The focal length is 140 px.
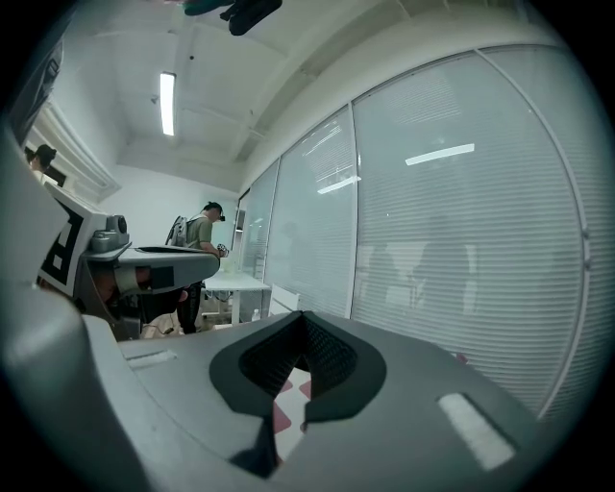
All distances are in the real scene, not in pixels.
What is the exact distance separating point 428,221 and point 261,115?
293.3 centimetres

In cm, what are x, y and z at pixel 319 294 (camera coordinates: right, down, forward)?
(9.0, 35.3, 92.0)

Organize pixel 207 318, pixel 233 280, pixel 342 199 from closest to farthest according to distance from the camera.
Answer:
pixel 342 199 < pixel 233 280 < pixel 207 318

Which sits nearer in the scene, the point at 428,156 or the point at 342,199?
the point at 428,156

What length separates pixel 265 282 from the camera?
151.1cm

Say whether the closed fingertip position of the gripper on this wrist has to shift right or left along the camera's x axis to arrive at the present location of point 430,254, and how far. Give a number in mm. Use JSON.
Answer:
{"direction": "right", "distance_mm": 505}

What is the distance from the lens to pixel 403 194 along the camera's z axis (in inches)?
23.21

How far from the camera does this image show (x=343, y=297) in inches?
30.48

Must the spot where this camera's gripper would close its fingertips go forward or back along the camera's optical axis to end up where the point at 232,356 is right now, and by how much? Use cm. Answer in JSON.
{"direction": "back", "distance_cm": 5.6}

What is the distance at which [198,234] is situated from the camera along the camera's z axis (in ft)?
4.01

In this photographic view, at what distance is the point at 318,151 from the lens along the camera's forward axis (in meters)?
1.12

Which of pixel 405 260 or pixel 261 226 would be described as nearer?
pixel 405 260

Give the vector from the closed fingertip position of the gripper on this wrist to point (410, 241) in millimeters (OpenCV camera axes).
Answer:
(461, -52, 438)

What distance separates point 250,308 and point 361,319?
5.075 feet

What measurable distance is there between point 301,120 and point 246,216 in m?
1.72

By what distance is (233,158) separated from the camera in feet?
9.91

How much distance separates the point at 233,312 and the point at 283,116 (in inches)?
111.24

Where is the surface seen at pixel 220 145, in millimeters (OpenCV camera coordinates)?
(-1946, -2186, 2652)

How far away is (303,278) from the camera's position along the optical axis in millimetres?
1059

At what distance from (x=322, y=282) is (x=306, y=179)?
86.3cm

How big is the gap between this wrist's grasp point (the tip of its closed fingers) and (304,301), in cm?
99.5

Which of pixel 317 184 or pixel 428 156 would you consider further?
pixel 317 184

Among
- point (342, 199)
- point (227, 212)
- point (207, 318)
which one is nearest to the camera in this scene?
point (342, 199)

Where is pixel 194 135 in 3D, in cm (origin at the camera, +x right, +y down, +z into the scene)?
(-236.3, -224.0, 219.1)

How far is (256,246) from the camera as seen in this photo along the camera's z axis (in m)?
1.85

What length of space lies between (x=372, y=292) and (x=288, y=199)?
1.10 m

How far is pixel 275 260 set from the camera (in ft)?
4.60
